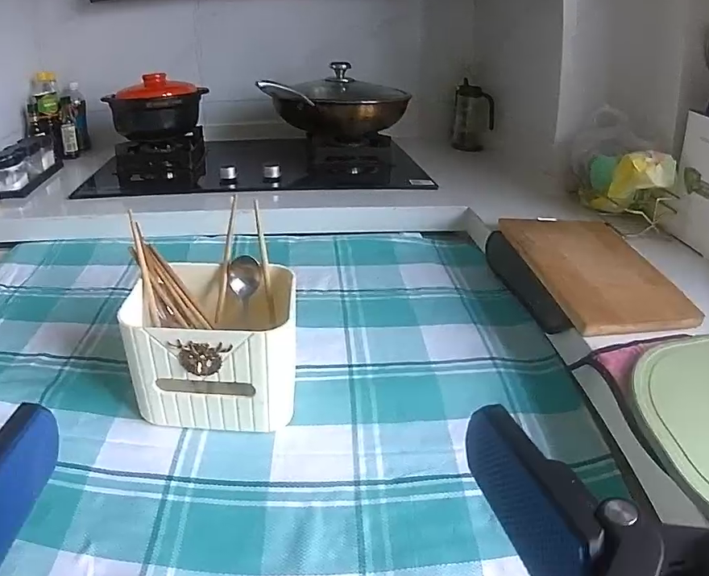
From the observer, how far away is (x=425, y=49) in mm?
1284

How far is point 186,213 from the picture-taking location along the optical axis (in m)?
0.834

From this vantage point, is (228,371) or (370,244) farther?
(370,244)

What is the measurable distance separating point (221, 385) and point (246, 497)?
10.8cm

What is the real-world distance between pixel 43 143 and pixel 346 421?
100.6cm

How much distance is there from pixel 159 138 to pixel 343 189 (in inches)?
17.19

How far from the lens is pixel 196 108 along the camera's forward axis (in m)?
1.031

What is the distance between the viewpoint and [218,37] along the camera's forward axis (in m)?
1.187

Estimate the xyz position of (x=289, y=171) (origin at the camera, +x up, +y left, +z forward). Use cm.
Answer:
(25.2, 13.7, 104.2)

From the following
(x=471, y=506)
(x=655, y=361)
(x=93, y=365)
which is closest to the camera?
(x=471, y=506)

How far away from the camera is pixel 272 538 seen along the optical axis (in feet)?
1.219

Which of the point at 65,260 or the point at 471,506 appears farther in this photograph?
the point at 65,260

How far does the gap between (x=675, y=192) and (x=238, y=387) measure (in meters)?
0.846

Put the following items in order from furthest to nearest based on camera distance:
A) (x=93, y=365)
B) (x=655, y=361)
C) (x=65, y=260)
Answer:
(x=65, y=260) > (x=93, y=365) > (x=655, y=361)

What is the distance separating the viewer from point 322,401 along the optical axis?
1.720 feet

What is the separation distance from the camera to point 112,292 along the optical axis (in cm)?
68.5

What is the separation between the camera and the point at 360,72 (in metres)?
1.291

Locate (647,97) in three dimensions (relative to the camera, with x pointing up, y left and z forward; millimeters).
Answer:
(371, -627, 842)

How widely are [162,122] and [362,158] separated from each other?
1.477 ft

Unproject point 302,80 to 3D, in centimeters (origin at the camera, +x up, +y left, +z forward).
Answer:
(57.3, 12.9, 128.1)

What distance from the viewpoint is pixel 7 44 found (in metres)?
0.902

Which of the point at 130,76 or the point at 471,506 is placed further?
the point at 130,76

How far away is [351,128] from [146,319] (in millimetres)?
685
